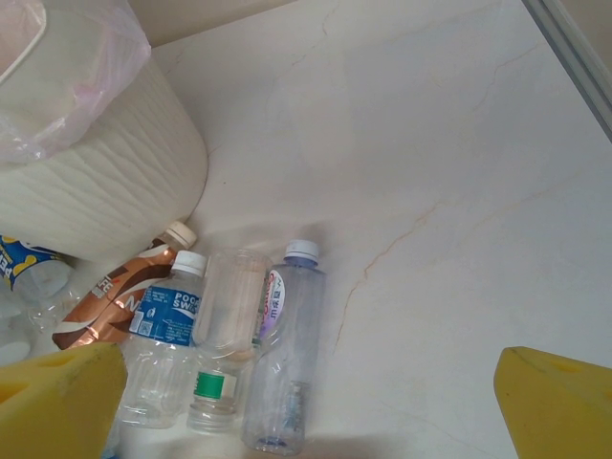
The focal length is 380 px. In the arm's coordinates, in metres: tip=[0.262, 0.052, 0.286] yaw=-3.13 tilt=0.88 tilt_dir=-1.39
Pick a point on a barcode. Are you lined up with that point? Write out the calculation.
Barcode: pixel (139, 315)
Where the gripper would land, going straight down: (364, 381)
Error right in the picture ≈ -0.200 m
Error up in the picture ≈ 0.053 m
Picture right, in the arm's axes = (cos(yaw), sin(yaw)) = (cos(-3.13), sin(-3.13)) = (-1.000, -0.012)
Picture up, in the arm's axes = (-sin(yaw), cos(yaw)) = (0.012, -1.000)
Move = error right * picture right + error up * picture up = -0.200 * (-1.000, -0.012) + 0.053 * (0.012, -1.000) = (0.201, -0.051) m
New position = tip + move = (0.262, 0.052) + (0.201, -0.051) = (0.463, 0.001) m
Distance to move = sqrt(0.201^2 + (-0.051)^2) = 0.207 m
Lined up (within 0.02 m)? 0.207 >= 0.02, so no
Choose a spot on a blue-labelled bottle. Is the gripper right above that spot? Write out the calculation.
Blue-labelled bottle: pixel (279, 392)
Where the gripper would land, going straight down: (364, 381)
Error right in the picture ≈ -0.072 m
Error up in the picture ≈ -0.010 m
Picture right, in the arm's axes = (cos(yaw), sin(yaw)) = (cos(-3.13), sin(-3.13)) = (-1.000, -0.012)
Picture up, in the arm's axes = (-sin(yaw), cos(yaw)) = (0.012, -1.000)
Move = error right * picture right + error up * picture up = -0.072 * (-1.000, -0.012) + (-0.010) * (0.012, -1.000) = (0.072, 0.011) m
New position = tip + move = (0.262, 0.052) + (0.072, 0.011) = (0.334, 0.063) m
Distance to move = sqrt(0.072^2 + 0.011^2) = 0.073 m
Lined up (within 0.02 m)? 0.073 >= 0.02, so no
